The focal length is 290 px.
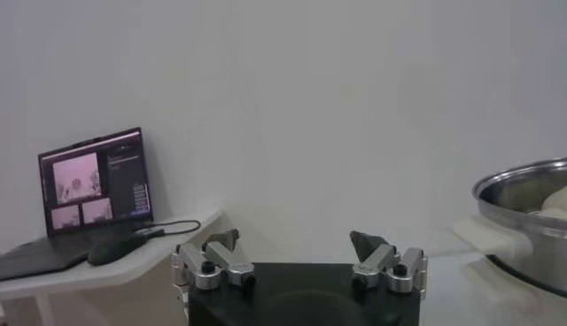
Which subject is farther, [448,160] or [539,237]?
[448,160]

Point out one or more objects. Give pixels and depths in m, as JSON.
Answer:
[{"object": "laptop", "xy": [93, 181], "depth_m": 0.812}]

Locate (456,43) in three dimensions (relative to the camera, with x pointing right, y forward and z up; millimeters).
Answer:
(370, 621, 259)

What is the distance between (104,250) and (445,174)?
0.703 metres

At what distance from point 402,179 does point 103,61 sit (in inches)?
33.93

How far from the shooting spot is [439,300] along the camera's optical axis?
51.8cm

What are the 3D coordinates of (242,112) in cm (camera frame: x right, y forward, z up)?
(-10.8, 73.9, 13.0)

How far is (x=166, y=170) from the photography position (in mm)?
798

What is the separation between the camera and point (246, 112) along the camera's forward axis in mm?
737

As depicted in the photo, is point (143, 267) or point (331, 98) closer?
point (143, 267)

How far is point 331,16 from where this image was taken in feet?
2.198

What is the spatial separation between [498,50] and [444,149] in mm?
230

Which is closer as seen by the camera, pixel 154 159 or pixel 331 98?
pixel 331 98

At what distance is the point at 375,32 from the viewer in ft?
2.145

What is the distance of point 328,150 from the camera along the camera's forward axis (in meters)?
0.699

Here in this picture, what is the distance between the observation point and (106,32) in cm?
80.5

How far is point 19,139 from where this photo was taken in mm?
900

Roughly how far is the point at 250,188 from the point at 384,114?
37.0 centimetres
